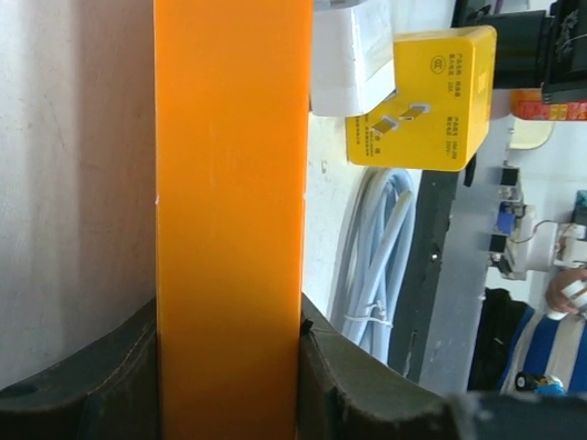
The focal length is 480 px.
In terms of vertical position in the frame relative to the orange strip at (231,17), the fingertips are further down.
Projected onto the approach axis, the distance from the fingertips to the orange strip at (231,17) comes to 0.9 cm.
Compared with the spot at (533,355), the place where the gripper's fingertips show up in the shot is higher.
